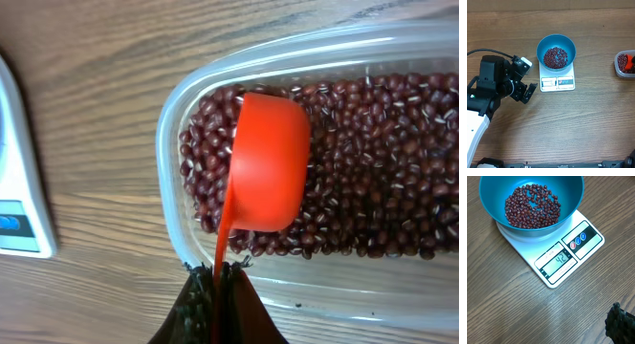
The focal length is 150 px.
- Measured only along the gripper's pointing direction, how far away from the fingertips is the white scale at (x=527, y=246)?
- 205 millimetres
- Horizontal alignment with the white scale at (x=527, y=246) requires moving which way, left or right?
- Left
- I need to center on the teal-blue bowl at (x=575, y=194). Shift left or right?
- Right
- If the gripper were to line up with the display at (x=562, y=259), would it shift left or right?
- Right
